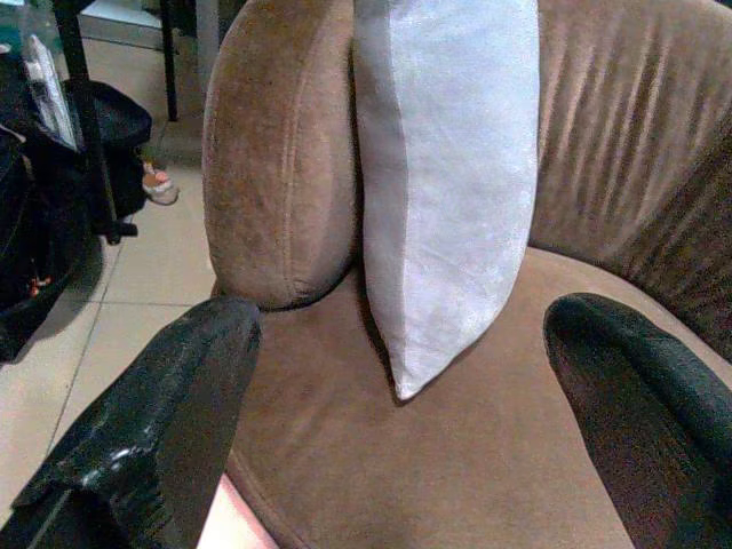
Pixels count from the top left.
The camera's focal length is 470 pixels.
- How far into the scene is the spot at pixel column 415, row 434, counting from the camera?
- Estimated at 42.0 centimeters.
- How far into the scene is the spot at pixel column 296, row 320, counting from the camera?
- Estimated at 50.7 centimeters.
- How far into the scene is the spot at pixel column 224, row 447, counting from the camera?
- Estimated at 8.6 centimeters.
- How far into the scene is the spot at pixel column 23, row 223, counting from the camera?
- Estimated at 81.4 centimeters.
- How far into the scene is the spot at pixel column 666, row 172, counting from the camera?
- Estimated at 63.6 centimeters.
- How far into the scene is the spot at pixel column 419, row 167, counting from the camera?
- Estimated at 37.7 centimeters.
